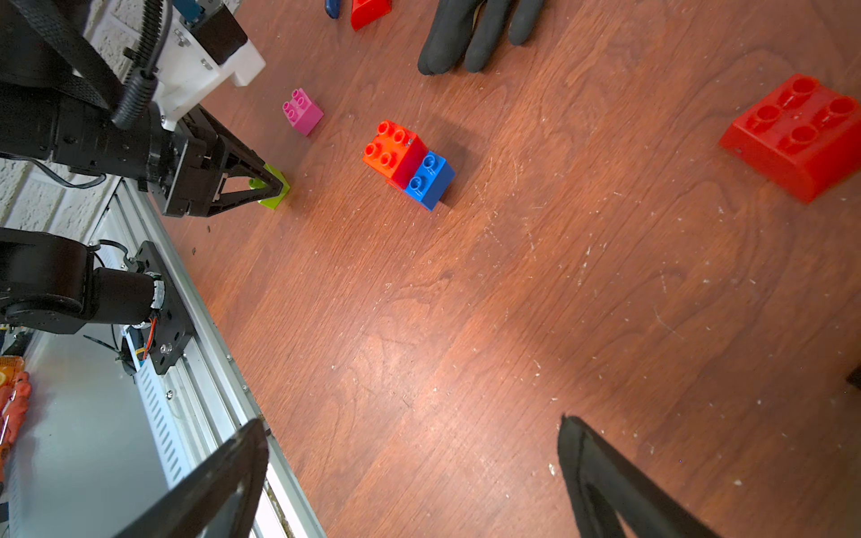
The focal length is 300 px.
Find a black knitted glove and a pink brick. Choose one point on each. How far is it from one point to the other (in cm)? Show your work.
Black knitted glove: pixel (452, 40), depth ≈ 23.9 cm
Pink brick: pixel (303, 113), depth ≈ 31.2 cm
Gap across the image ≈ 14.6 cm
Depth gap = 31.2 - 23.9 = 7.3 cm
Distance = √(gap across the image² + depth gap²) = √(14.6² + 7.3²) = 16.3 cm
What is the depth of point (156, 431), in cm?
34.7
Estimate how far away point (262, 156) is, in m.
0.359
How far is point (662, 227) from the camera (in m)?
0.170
